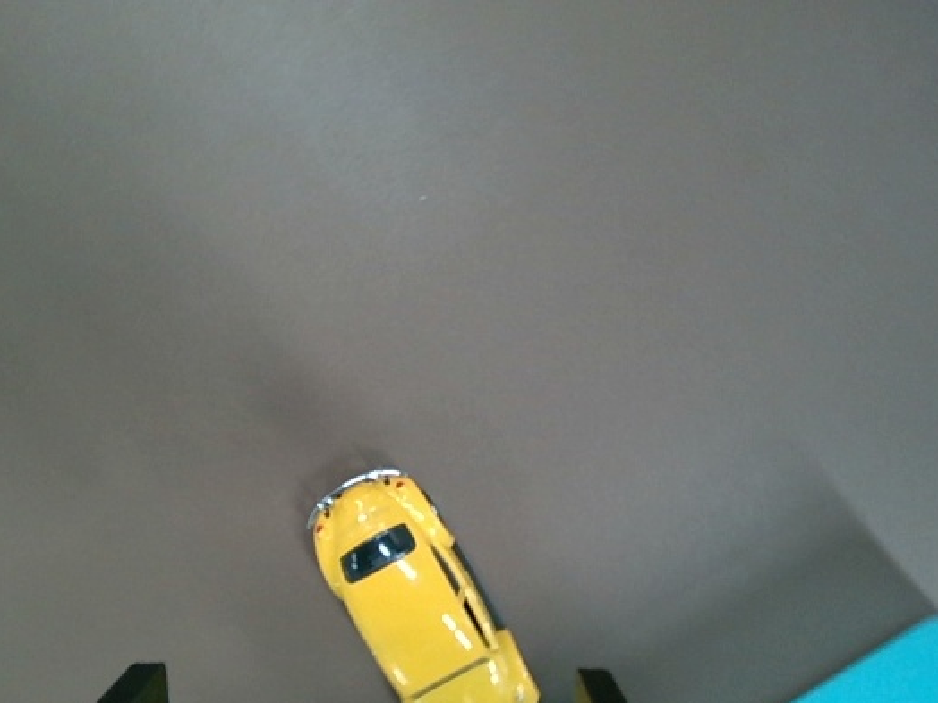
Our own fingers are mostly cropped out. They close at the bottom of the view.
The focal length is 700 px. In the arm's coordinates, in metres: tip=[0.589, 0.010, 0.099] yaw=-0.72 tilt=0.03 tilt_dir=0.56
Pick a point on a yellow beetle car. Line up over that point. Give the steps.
Yellow beetle car: pixel (389, 555)
Going straight down, the gripper lands at: (387, 591)
Offset right in the image: about 0.001 m
Offset up in the image: about 0.013 m
Image right, in the arm's axes = (cos(yaw), sin(yaw)) = (cos(-0.72), sin(-0.72)) = (0.752, -0.659)
Image up, in the arm's axes = (-sin(yaw), cos(yaw)) = (0.659, 0.752)
Move = offset right * image right + offset up * image up = 0.001 * (0.752, -0.659) + 0.013 * (0.659, 0.752) = (0.009, 0.009) m
Target = tip + move = (0.589, 0.010) + (0.009, 0.009) = (0.598, 0.019) m
Length of the move = sqrt(0.009^2 + 0.009^2) = 0.013 m
Lined up already (within 0.02 m)? 0.013 < 0.02, so yes
